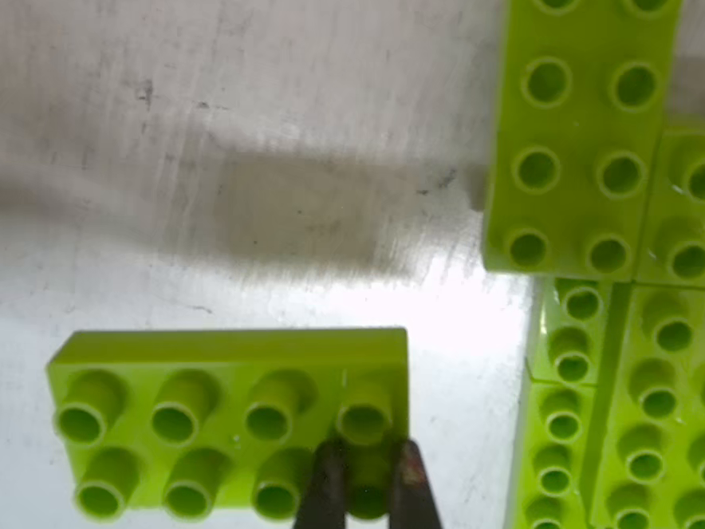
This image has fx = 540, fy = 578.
1. Need depth of the loose green brick at pixel <226, 427> from the camera.
approx. 11.0 cm
2. Need depth of the surface at <502, 175> from the camera.
approx. 11.0 cm
3. Need depth of the surface at <241, 178> from the camera.
approx. 13.7 cm
